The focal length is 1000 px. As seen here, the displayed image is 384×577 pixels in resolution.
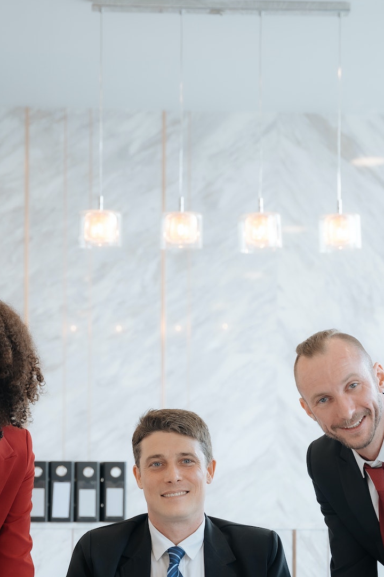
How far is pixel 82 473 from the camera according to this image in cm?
472

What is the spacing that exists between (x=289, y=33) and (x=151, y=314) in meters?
1.54

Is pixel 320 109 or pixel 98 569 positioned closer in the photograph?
pixel 98 569

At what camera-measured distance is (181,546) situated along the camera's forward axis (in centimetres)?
244

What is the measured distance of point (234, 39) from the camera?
4093 mm

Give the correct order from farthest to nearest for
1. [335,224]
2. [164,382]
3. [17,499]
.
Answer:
[164,382] → [335,224] → [17,499]

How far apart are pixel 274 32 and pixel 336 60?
1.37 feet

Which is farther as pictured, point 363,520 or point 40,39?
point 40,39

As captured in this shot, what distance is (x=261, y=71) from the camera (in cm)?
447

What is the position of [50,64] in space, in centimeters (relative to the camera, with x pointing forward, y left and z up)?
(438, 61, 95)

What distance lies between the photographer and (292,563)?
4.67m

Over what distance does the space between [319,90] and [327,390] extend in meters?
2.70

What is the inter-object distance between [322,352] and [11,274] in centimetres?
283

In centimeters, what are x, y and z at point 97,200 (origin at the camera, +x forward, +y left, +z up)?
(493, 46, 42)

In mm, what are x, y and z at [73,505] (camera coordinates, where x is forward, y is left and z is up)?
(4702, 567, -1031)

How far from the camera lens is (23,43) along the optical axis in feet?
13.6

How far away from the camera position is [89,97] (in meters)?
4.83

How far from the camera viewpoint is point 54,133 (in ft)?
16.4

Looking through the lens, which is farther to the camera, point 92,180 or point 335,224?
point 92,180

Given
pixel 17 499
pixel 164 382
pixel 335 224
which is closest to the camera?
pixel 17 499

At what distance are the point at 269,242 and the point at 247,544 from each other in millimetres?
1699

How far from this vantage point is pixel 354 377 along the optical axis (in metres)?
2.29

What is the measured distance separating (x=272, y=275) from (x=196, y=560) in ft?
8.80
